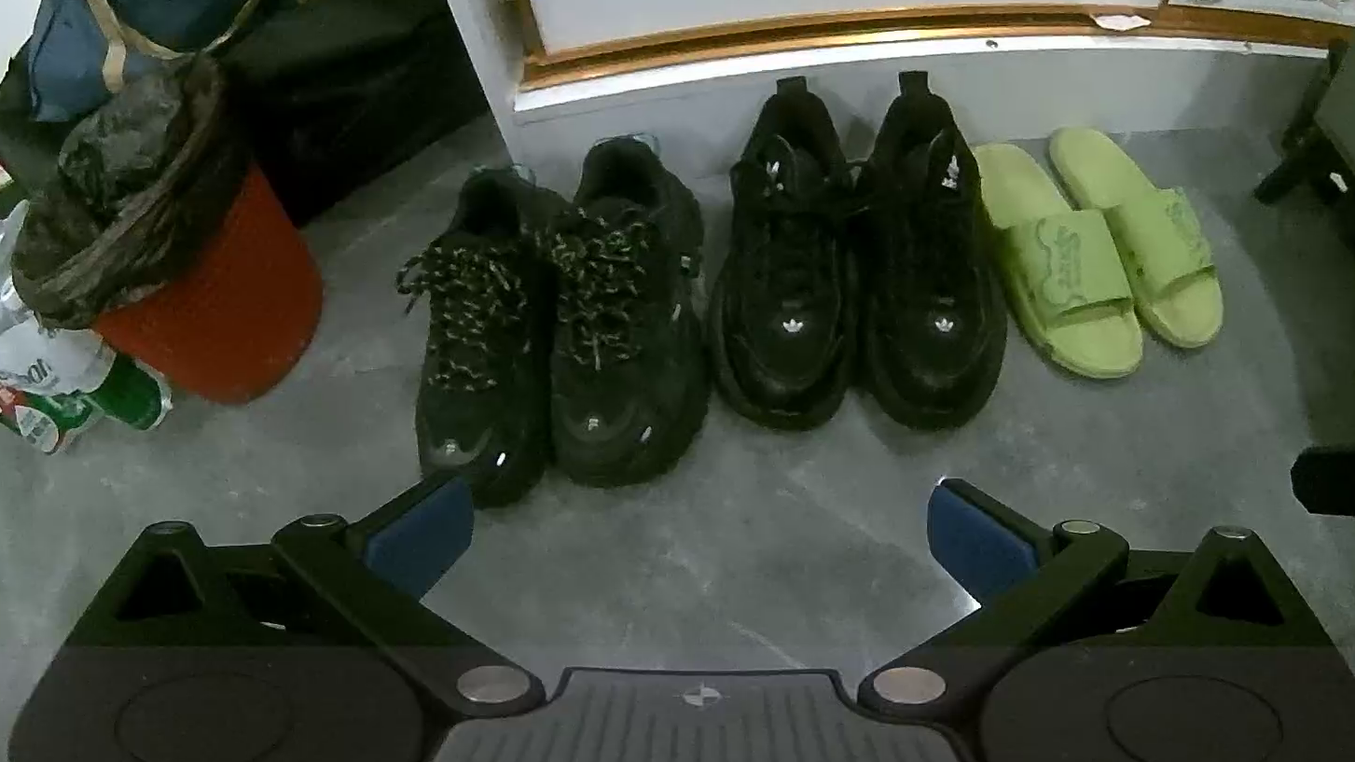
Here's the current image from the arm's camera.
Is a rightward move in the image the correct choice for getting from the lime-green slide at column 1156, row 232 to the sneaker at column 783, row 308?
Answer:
no
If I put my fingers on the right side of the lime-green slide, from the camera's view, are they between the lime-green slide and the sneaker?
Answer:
no
